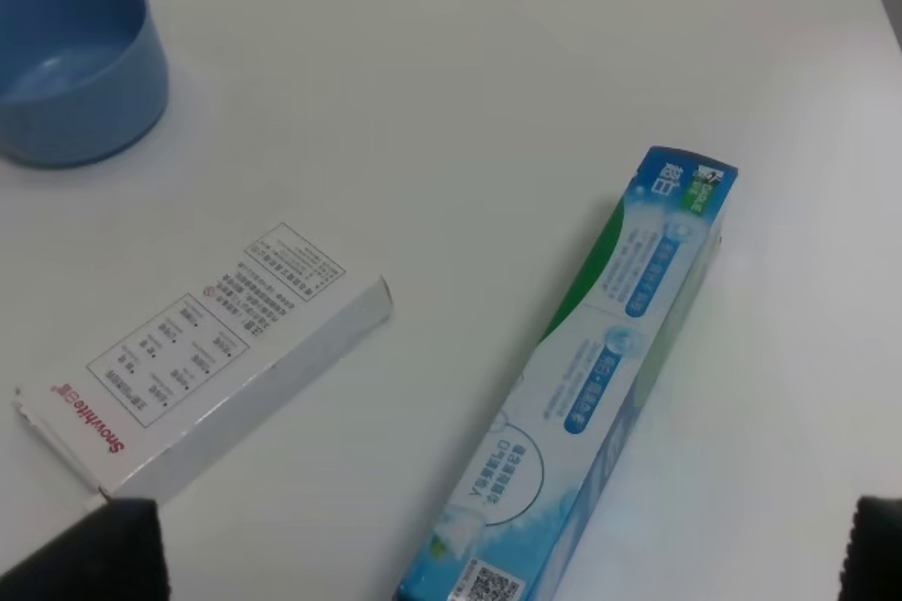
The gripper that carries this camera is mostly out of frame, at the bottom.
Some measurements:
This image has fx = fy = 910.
In which lateral direction, left or right, does the long blue-green toothpaste carton at pixel (585, 410) sit relative to the gripper?
right

In which lateral direction, left or right, does the flat white cardboard box at pixel (214, 371) sit relative to the gripper?
left

Tell me whether the jaws would still fall short of the flat white cardboard box at pixel (214, 371) once pushed 0.48 m along their axis.
no

Along the line the hand is pointing, how far ahead of the fingertips does the long blue-green toothpaste carton at pixel (585, 410) lie? Round it.
0.15 m

